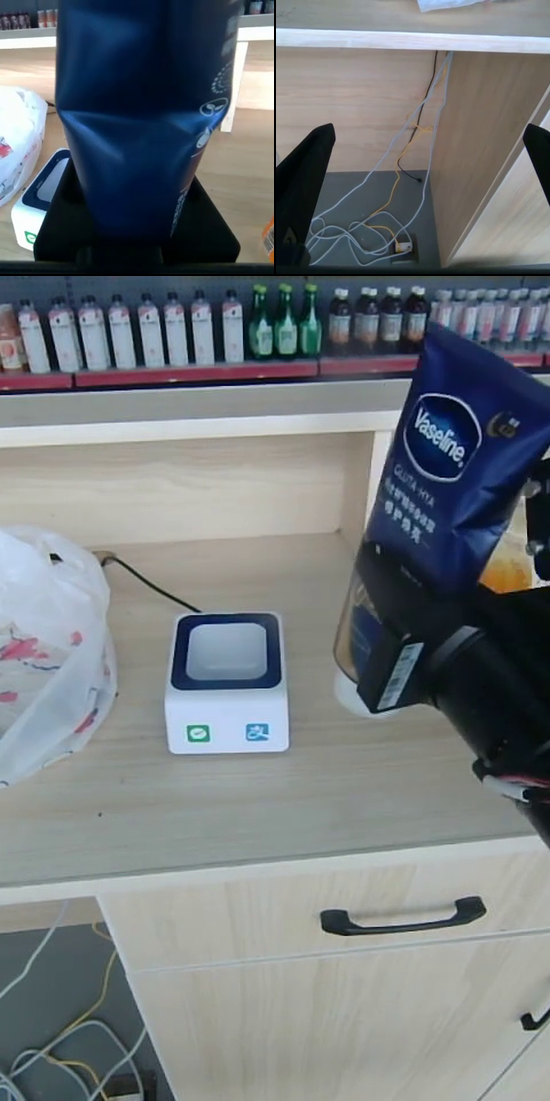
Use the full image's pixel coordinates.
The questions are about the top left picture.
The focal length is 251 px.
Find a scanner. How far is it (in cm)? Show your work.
Location: (40, 202)
Edges: (17, 242), (51, 155)
Size in the image = sqrt((51 - 17)^2 + (242 - 155)^2) = 93 px
True size ≈ 10.5 cm
Distance from the camera = focal length * true size / size in the image = 251 * 10.5 / 93 = 28.3 cm
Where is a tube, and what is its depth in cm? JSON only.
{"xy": [143, 114], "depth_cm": 5.0}
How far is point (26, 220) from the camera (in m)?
0.255
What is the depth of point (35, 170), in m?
0.403
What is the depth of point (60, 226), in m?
0.072
